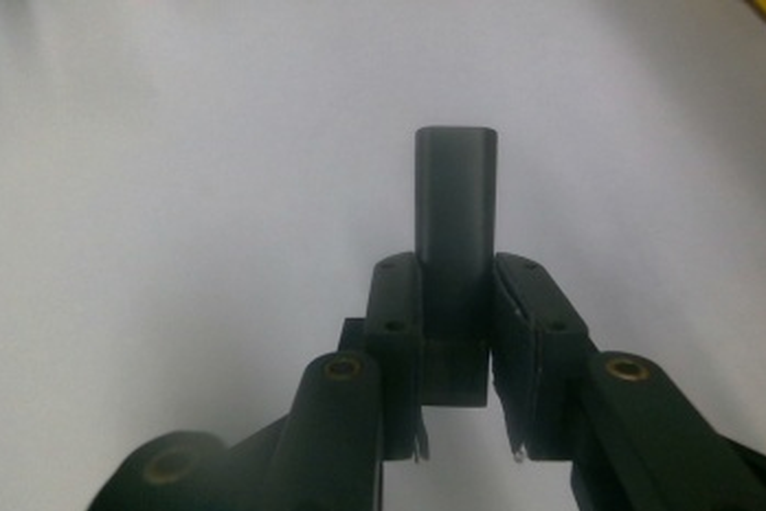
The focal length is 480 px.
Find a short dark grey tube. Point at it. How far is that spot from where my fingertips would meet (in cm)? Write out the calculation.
Where the fingertips would meet: at (449, 290), depth: about 11.2 cm
Short dark grey tube: at (455, 150), depth: about 9.0 cm
Forward = object depth - fingertip depth = 9.0 - 11.2 = -2.2 cm
Right of the fingertips: about -0.1 cm
Down from the fingertips: about -2.8 cm
Distance = sqrt(forward^2 + right^2 + down^2) = sqrt((-2.2)^2 + (-0.1)^2 + (-2.8)^2) = 3.6 cm
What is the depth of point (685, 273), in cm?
17.1
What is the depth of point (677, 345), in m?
0.16
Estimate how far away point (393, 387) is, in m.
0.07
